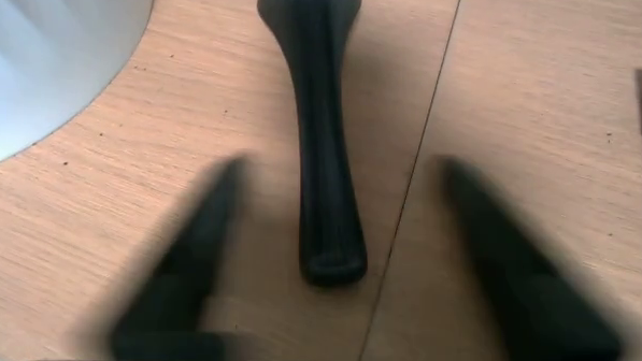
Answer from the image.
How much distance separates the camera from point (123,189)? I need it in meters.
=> Approximately 0.153 m
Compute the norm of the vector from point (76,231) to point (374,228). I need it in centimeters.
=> Approximately 12.5 cm
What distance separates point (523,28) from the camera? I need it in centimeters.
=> Approximately 19.5 cm
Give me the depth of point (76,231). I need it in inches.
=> Approximately 5.7 in
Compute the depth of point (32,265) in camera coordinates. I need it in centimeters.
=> Approximately 13.8 cm
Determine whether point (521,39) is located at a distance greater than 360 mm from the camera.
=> No
